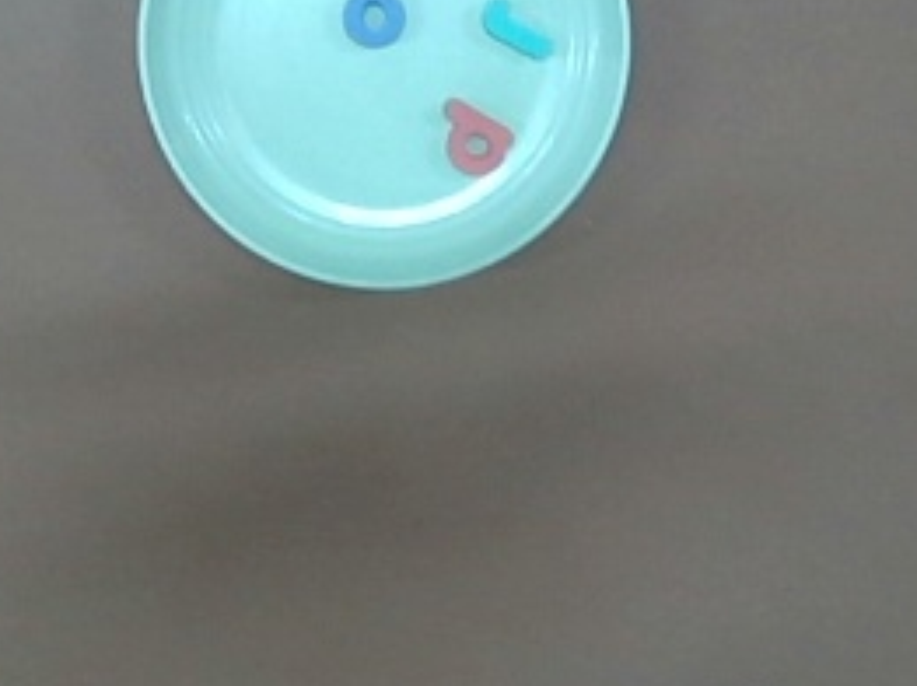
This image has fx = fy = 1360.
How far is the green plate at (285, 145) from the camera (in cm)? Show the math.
Physical span ≈ 19.9 cm
Edge pixels: (138, 43), (631, 43)
Span in the image = 631 - 138 = 493 px
Depth = focal length · physical span / span in the image = 1360 · 19.9 / 493 = 54.9 cm
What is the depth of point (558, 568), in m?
0.616
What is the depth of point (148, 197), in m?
0.577
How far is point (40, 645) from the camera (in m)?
0.610
